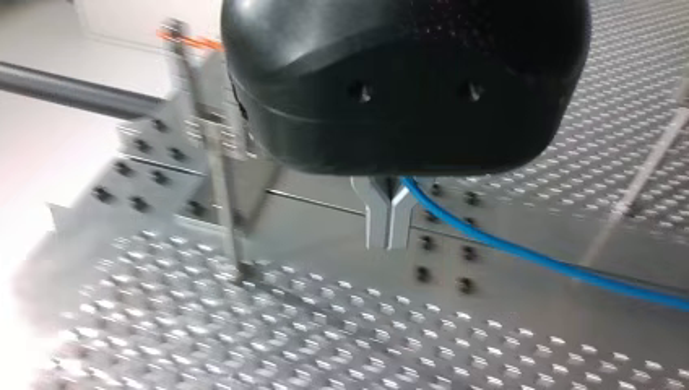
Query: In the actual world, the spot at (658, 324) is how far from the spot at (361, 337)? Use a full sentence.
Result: The Euclidean distance from the spot at (658, 324) to the spot at (361, 337) measures 205 mm.
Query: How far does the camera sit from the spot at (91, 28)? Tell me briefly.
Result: The depth at the spot at (91, 28) is 1759 mm.
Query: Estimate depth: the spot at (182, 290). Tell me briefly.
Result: The spot at (182, 290) is at a depth of 320 mm.
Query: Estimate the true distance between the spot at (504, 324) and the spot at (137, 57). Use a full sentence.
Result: The segment joining the spot at (504, 324) and the spot at (137, 57) has a length of 1760 mm.
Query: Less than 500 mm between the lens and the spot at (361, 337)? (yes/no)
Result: yes
